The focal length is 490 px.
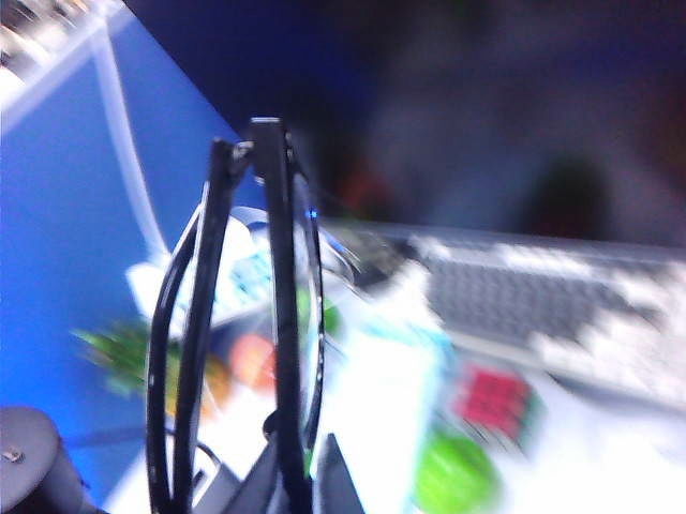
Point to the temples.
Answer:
(198,312)

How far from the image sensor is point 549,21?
0.748 feet

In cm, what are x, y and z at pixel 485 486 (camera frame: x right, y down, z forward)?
(11.8, 20.0, 42.4)

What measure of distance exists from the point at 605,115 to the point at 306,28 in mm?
185

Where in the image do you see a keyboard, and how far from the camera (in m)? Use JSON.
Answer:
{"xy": [537, 304], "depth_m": 0.510}

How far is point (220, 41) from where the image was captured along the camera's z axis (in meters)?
0.372

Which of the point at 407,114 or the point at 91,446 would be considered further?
the point at 91,446

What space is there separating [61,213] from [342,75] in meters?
0.447

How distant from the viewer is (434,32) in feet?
0.872

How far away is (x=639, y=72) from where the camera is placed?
0.226m

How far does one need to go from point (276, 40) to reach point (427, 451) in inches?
14.30

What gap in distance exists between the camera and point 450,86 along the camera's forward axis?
0.951 feet

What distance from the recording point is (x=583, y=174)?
0.296 meters

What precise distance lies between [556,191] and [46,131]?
1.862ft

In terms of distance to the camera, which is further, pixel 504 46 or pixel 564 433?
pixel 564 433

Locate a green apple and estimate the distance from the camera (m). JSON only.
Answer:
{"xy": [455, 483], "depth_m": 0.417}

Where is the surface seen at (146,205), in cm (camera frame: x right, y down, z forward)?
(-27.9, -6.9, 67.3)

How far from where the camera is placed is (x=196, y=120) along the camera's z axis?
0.707 metres

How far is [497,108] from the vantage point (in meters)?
0.287

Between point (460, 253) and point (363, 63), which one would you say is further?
point (460, 253)
